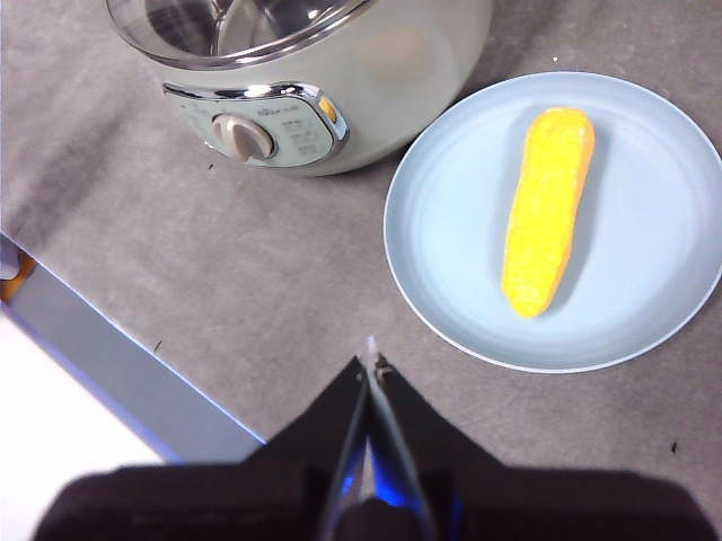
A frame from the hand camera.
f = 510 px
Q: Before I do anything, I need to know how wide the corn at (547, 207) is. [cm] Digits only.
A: 3.6
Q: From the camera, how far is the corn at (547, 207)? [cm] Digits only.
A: 29.7
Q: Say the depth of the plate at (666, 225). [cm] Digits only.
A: 30.5
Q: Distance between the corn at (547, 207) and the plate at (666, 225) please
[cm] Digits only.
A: 7.4
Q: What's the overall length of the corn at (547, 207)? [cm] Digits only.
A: 13.1
